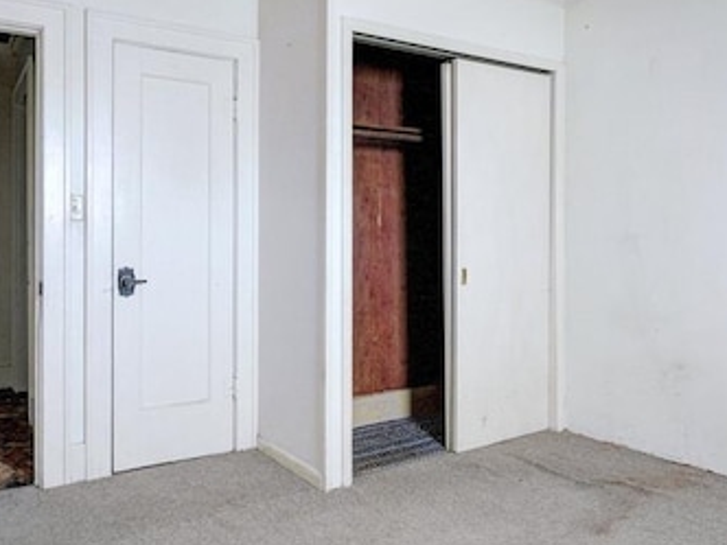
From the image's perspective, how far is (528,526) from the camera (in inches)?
105

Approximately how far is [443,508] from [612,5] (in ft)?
8.77

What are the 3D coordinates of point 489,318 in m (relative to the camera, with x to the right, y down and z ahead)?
(0.66, 0.24, 3.68)

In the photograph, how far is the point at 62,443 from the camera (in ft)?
9.87

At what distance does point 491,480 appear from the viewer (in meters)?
3.15

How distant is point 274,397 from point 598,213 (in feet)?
6.45

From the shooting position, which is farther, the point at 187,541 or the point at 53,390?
the point at 53,390

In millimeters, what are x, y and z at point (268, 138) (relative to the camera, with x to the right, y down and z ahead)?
(-485, -675, 3437)

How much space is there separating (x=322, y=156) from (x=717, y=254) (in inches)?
73.1

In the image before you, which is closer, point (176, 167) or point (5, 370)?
point (176, 167)

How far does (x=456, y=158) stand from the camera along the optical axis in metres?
3.52

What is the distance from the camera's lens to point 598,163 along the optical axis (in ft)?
12.2

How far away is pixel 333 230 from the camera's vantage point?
301 centimetres

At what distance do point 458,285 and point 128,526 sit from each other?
190cm

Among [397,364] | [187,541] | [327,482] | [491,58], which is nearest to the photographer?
[187,541]

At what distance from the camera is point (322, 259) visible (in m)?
3.02

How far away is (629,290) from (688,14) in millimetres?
1355

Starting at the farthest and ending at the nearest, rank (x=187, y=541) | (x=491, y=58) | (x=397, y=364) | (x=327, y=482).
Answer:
(x=397, y=364)
(x=491, y=58)
(x=327, y=482)
(x=187, y=541)

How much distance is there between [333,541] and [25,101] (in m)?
3.39

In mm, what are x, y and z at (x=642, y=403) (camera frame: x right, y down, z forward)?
(1398, 659, 3564)

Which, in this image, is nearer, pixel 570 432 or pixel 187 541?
pixel 187 541

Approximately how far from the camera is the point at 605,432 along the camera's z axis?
12.3ft

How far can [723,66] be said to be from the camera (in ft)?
10.4
